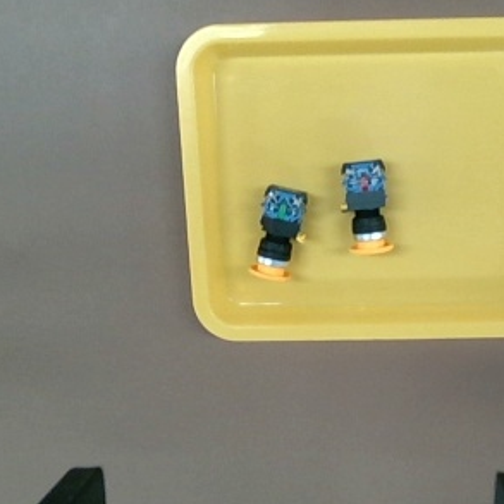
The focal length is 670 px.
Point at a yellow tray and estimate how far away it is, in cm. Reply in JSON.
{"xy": [485, 124], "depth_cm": 56.4}
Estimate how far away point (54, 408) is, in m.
0.631
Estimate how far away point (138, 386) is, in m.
0.624
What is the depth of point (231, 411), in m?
0.627
